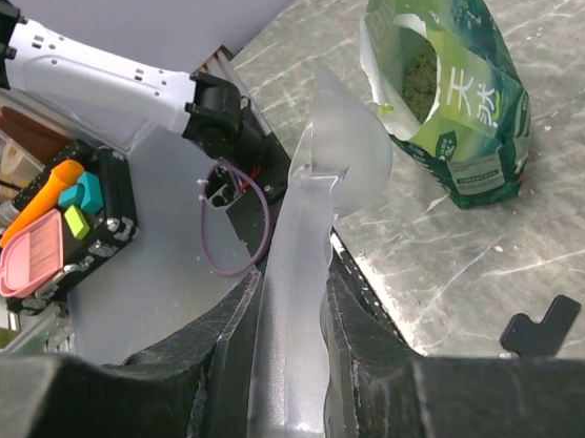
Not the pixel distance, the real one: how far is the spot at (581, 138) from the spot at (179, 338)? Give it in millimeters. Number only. 465
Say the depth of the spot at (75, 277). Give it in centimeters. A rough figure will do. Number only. 75
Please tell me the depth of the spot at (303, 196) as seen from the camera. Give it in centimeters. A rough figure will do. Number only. 17
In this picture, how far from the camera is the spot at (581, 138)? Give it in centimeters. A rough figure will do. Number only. 41
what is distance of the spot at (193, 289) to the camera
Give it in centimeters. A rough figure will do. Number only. 62
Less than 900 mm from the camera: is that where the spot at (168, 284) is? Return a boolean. True
